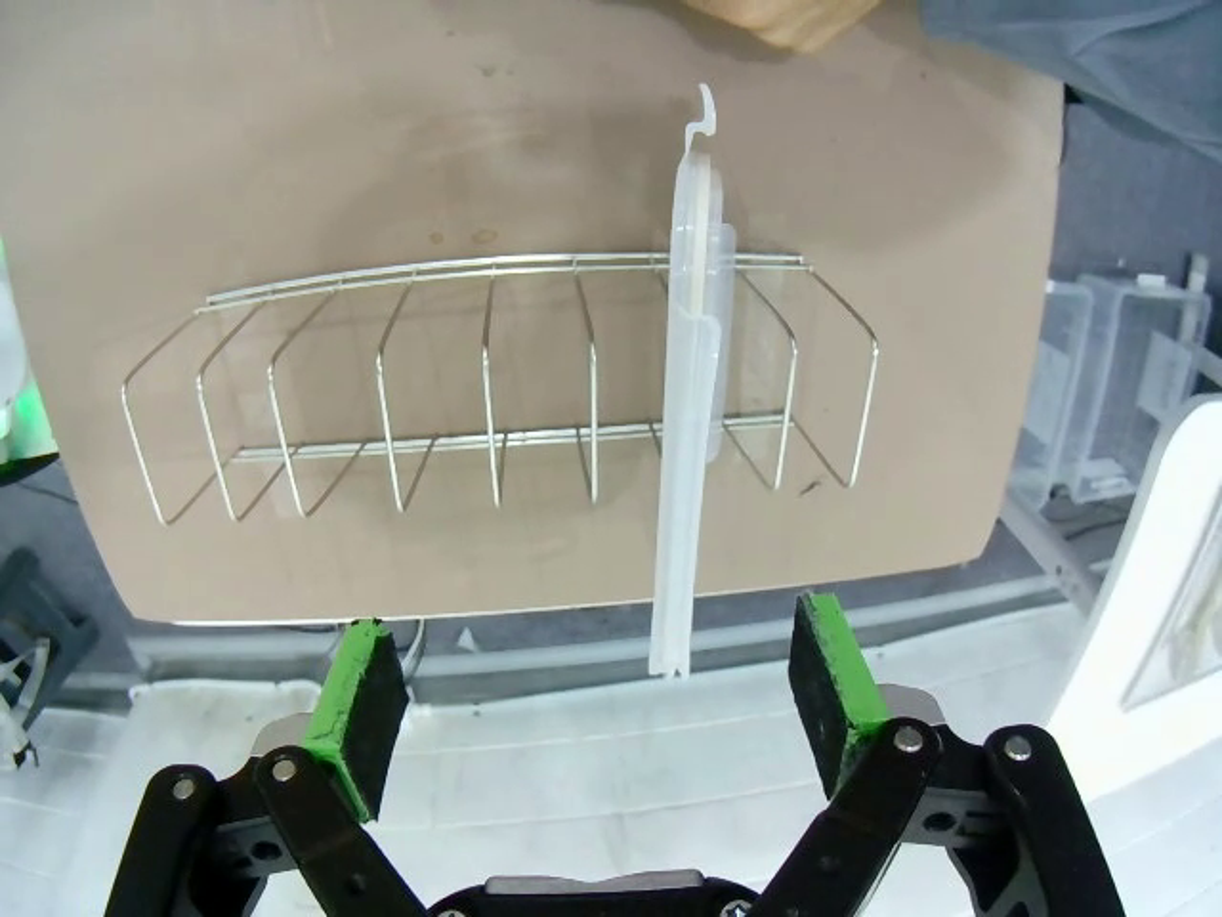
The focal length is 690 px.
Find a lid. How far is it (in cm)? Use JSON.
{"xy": [690, 400], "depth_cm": 19.1}
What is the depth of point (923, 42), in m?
0.273
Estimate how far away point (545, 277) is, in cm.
31.9
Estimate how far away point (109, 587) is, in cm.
155.2
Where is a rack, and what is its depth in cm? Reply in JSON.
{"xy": [495, 392], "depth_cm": 34.3}
